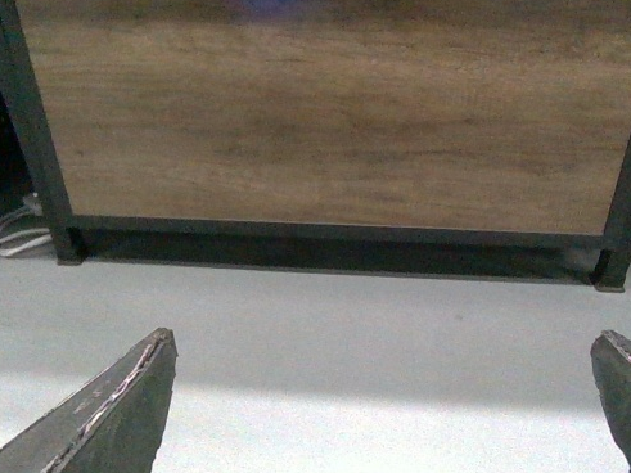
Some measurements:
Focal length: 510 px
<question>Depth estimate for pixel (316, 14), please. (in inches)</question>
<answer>That's 28.5 in.</answer>
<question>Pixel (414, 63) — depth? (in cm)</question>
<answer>That's 74.1 cm.</answer>
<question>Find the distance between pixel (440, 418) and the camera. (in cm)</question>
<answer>Maybe 69.4 cm.</answer>
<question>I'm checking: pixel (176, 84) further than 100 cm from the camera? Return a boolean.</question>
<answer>false</answer>
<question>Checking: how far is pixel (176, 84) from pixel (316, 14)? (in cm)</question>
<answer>Roughly 24.3 cm.</answer>
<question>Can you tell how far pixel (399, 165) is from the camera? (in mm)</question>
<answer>825 mm from the camera.</answer>
